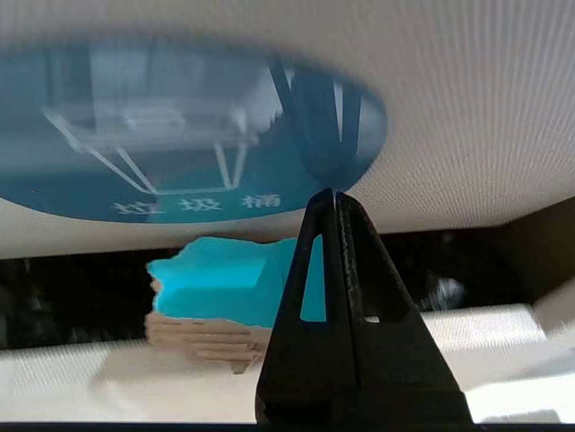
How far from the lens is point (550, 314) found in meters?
0.175

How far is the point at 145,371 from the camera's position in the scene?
165mm

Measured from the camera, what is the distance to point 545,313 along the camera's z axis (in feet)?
0.580

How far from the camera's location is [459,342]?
18.0 cm

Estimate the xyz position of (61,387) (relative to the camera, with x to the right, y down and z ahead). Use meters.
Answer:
(-0.091, 0.069, 0.157)

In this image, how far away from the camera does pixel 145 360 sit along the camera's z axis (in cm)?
16.5

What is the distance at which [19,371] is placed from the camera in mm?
157

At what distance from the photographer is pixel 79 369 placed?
159 millimetres

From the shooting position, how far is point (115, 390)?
168mm

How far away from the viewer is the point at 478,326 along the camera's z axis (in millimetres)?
179

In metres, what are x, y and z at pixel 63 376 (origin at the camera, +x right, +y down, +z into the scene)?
(-0.090, 0.065, 0.157)

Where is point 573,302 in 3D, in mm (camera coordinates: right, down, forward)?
(124, 38, 163)
